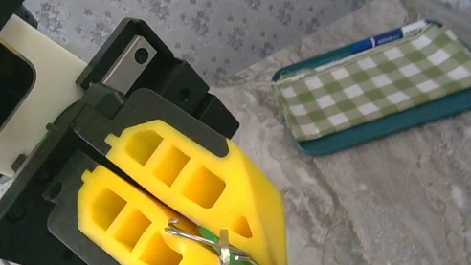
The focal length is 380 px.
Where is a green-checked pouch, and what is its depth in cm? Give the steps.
Location: (411, 72)
Opposite edges: (284, 114), (468, 49)
Size in pixels = √((468 − 284)² + (114 − 49)²) = 195 px
Real size ≈ 30.2 cm
Depth = focal length × real size ÷ size in pixels = 380 × 30.2 ÷ 195 = 58.9 cm
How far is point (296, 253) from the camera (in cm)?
48.6
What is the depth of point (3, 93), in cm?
10.5
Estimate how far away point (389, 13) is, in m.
0.72
